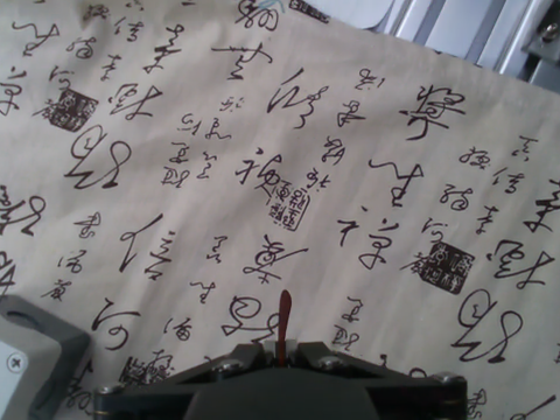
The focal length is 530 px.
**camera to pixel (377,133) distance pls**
38.0 centimeters

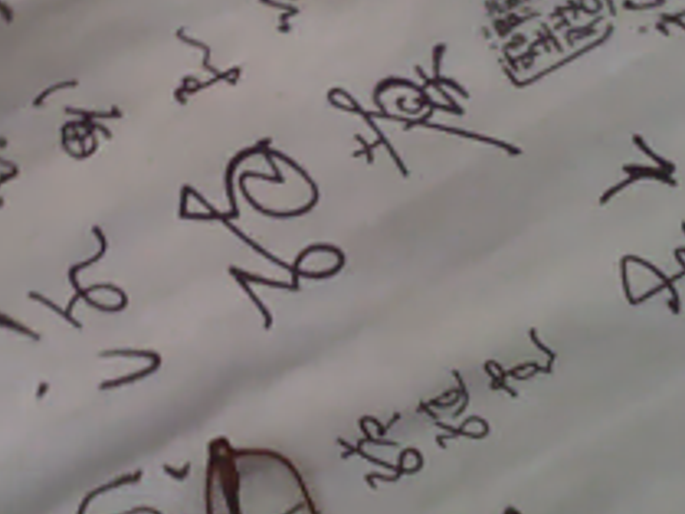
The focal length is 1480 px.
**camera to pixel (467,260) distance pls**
37.6 centimeters

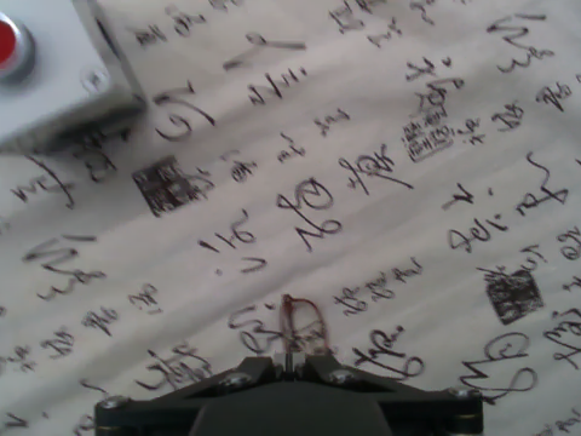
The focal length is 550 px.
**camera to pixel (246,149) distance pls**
33.1 centimeters

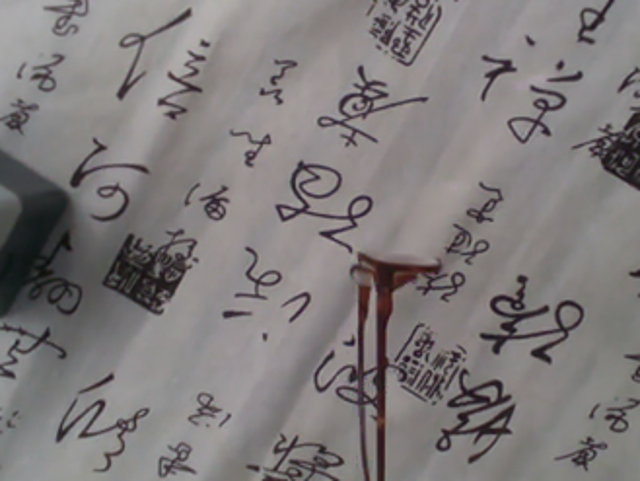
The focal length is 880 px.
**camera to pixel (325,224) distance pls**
39.6 centimeters

